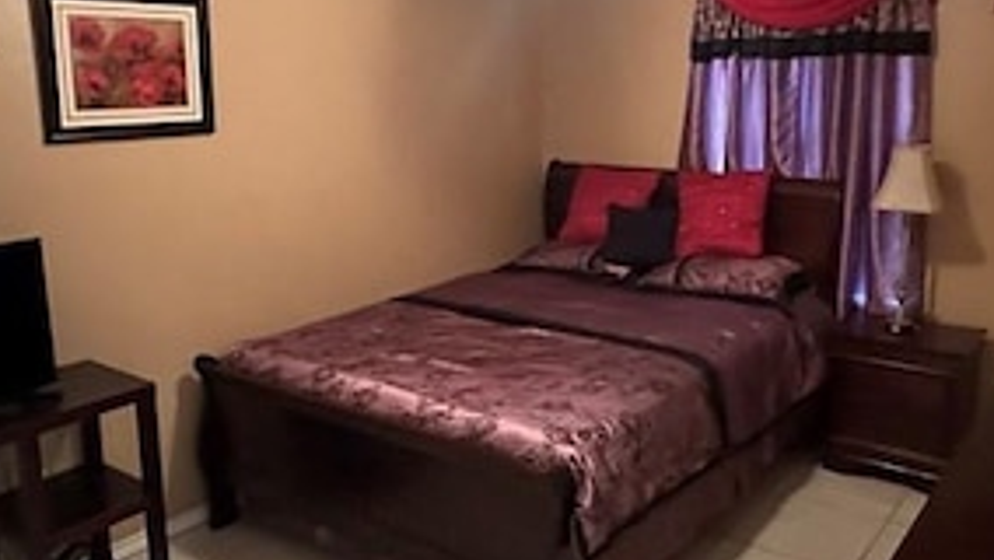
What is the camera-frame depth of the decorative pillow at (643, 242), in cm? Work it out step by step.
Opposite edges: (603, 238), (676, 238)
Real size parallel to the image plane ≈ 32.4 cm
Apparent size = 676 - 603 = 73 px
Focal length ≈ 870 px
Distance = focal length · real size / apparent size = 870 · 32.4 / 73 = 386.1 cm
